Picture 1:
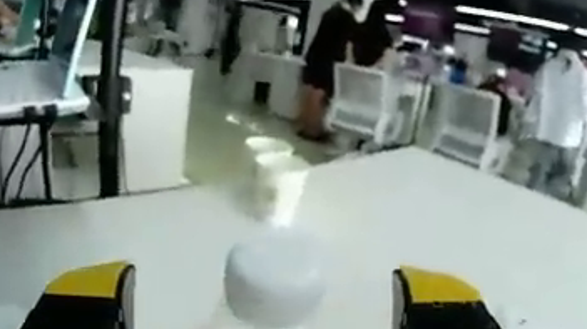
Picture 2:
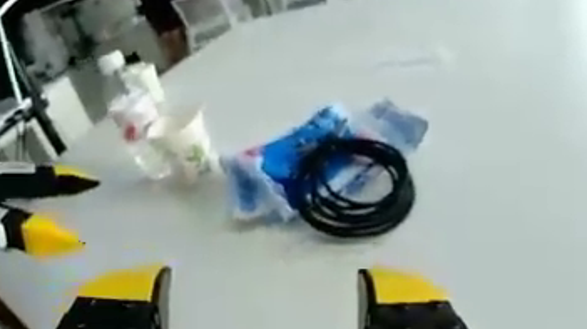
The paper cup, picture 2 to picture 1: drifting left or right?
right
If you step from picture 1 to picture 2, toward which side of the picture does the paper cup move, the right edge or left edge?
left edge
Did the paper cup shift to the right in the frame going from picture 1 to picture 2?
no
